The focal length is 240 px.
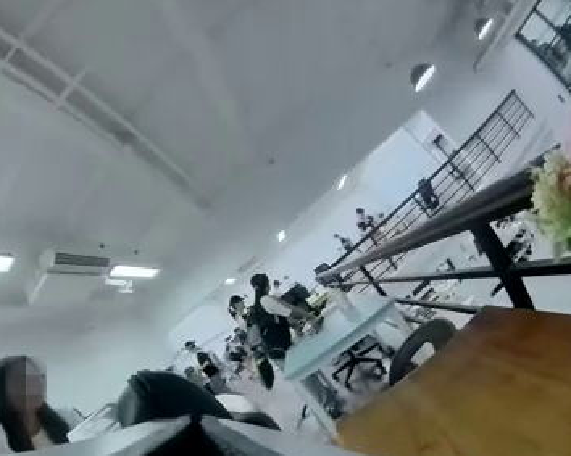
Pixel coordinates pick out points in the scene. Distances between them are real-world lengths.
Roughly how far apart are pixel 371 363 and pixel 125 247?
12.701 ft

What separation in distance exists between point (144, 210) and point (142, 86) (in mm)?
1793

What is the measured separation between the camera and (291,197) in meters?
4.81

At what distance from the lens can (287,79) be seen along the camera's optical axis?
12.181 ft

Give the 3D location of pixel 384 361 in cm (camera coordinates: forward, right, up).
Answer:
(224.0, 105.8, -123.3)

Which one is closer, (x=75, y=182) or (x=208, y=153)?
(x=75, y=182)

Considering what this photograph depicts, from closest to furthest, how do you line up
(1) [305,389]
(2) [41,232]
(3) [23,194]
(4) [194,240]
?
(1) [305,389], (3) [23,194], (2) [41,232], (4) [194,240]

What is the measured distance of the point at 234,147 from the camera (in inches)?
158.37

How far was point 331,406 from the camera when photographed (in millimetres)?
1858

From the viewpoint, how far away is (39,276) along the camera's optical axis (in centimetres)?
167.6

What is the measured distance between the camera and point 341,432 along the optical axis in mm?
569

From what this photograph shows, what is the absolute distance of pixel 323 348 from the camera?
1.41m

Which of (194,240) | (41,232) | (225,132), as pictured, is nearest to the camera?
(41,232)

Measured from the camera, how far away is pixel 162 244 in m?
4.17

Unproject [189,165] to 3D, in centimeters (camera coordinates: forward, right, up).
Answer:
(350.9, -135.5, 99.0)

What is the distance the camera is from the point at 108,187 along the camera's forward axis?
250.2 cm

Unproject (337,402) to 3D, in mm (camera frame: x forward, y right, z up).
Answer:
(1931, 583, -1515)

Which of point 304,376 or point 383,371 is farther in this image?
point 383,371

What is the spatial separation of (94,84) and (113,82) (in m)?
0.19

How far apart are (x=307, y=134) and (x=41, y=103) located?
402.5cm

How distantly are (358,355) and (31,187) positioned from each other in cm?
378.6

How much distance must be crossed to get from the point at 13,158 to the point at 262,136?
11.772ft

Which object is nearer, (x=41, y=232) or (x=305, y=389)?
(x=305, y=389)
